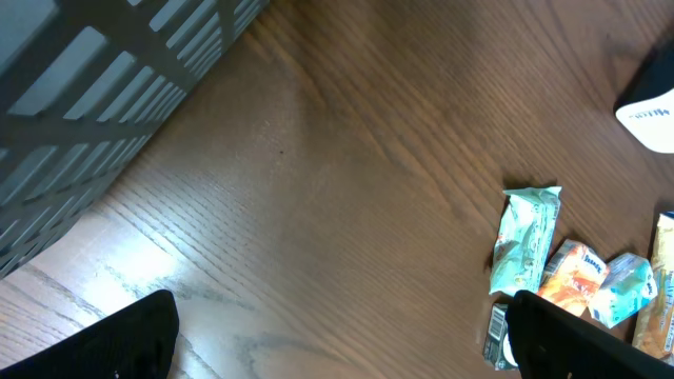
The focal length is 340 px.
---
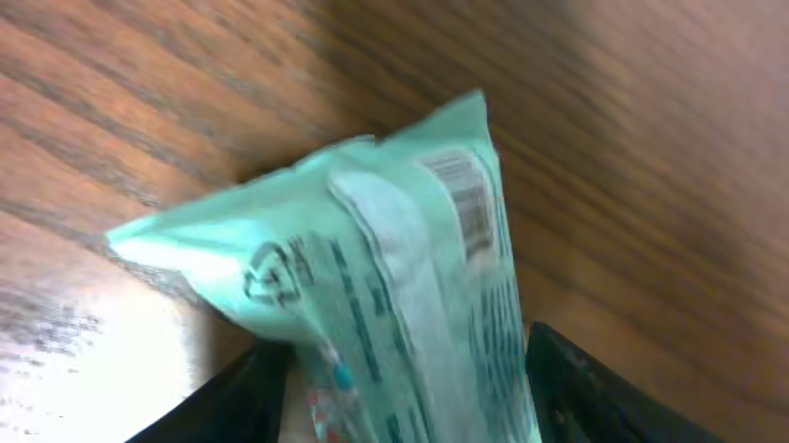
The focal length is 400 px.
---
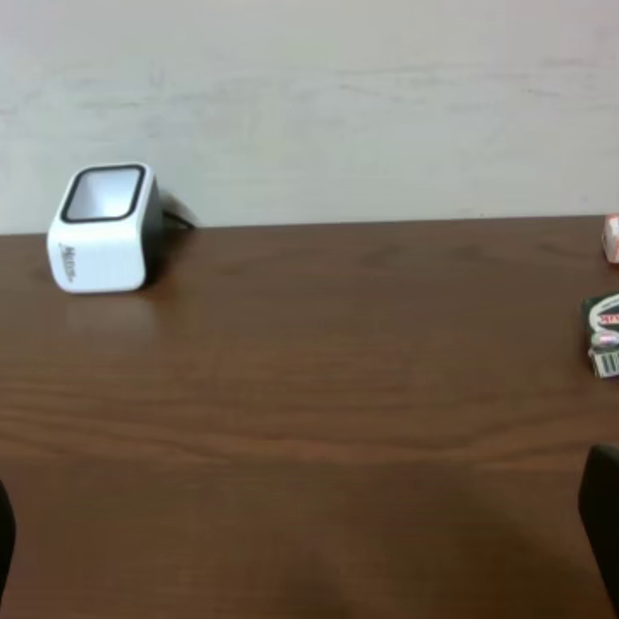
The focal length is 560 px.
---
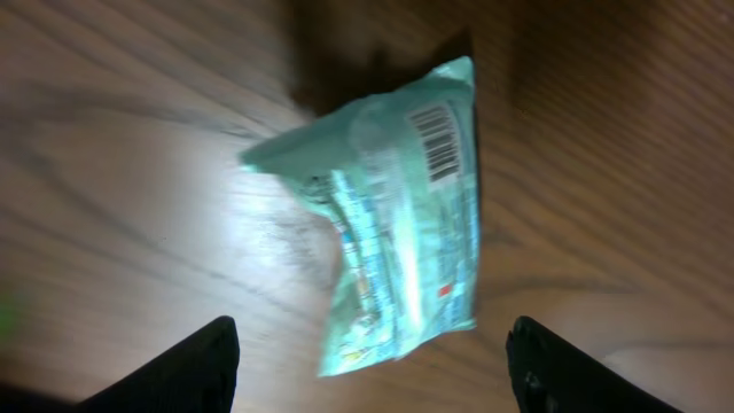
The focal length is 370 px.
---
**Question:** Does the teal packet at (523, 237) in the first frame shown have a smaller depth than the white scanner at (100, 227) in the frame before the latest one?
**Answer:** yes

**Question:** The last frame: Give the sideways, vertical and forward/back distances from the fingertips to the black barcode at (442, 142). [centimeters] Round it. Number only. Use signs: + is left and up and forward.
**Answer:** [-2, +4, +4]

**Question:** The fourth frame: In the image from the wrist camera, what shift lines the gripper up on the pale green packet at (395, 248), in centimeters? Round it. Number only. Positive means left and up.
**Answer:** [-1, +1]

